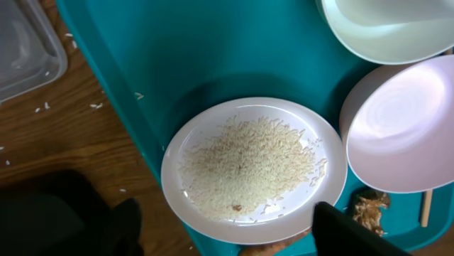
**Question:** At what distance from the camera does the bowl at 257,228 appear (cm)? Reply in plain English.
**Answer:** Estimated at 28.3 centimetres.

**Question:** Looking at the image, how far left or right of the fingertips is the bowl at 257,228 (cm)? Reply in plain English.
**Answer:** It comes to 3.8 centimetres right.

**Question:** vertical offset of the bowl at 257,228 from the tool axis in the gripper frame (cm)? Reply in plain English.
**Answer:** The gripper should go 16.3 centimetres down.

